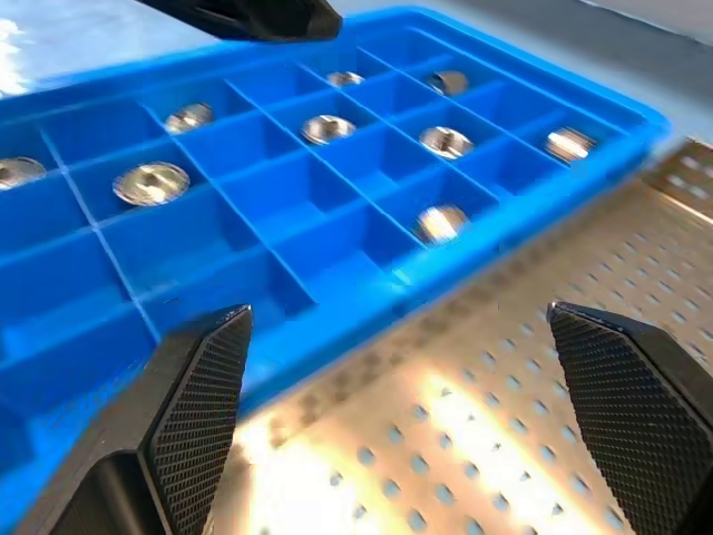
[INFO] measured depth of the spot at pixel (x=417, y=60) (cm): 35.0
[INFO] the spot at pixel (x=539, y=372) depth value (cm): 19.8
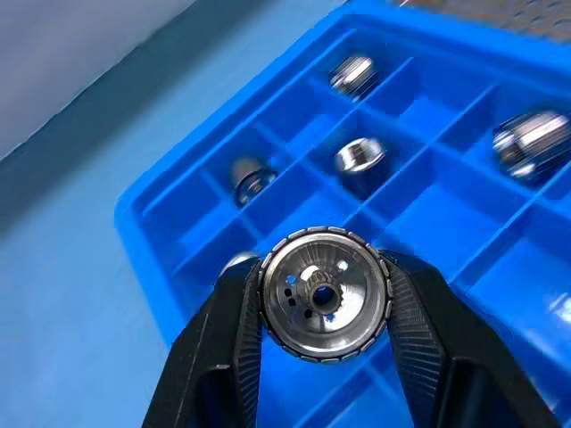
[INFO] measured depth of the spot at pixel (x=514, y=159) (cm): 18.0
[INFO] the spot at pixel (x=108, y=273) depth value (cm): 28.7
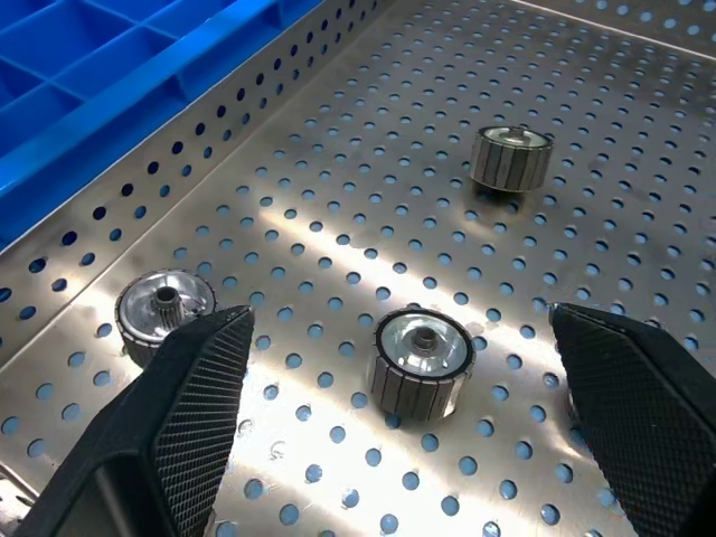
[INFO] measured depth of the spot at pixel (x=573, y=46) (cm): 33.0
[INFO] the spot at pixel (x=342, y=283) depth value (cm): 21.0
